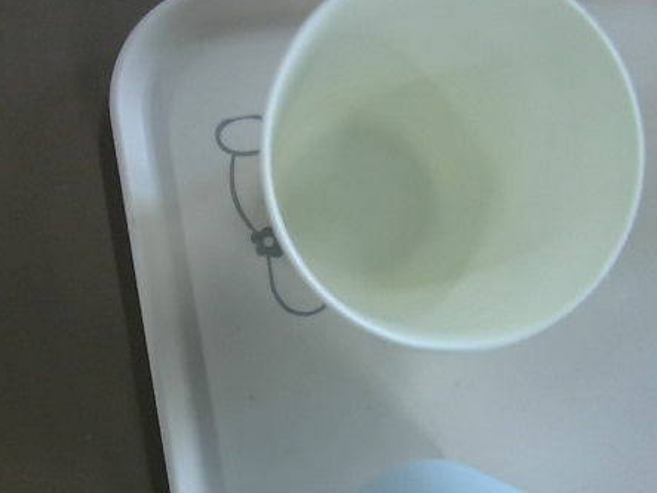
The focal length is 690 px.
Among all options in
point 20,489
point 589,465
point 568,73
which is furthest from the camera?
point 589,465

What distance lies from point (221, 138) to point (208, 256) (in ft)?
0.12

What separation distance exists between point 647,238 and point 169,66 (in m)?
0.16

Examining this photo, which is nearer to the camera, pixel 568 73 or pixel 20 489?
pixel 568 73

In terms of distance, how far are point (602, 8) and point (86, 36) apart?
0.17 meters

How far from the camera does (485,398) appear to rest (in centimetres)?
22.2

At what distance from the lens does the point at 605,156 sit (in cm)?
15.1

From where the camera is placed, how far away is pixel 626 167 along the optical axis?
145mm

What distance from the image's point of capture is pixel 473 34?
160 millimetres

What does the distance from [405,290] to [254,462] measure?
70 mm

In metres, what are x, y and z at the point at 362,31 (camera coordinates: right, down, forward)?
(0.008, -0.050, 0.164)

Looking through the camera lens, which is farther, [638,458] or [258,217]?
[638,458]

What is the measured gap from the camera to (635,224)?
23.5 centimetres

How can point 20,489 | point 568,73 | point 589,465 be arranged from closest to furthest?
point 568,73 < point 20,489 < point 589,465

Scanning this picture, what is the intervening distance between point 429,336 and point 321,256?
0.242 ft

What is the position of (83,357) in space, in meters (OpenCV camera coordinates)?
(-0.073, 0.033, 0.200)

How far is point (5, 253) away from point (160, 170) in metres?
0.05

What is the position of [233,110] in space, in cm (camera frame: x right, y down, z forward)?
(-2.9, -4.1, 21.0)

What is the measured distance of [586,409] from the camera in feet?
0.75

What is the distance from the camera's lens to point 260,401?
20.8 cm

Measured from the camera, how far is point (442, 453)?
0.22 metres

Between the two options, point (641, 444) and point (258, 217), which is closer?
point (258, 217)

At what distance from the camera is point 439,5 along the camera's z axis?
0.15 meters
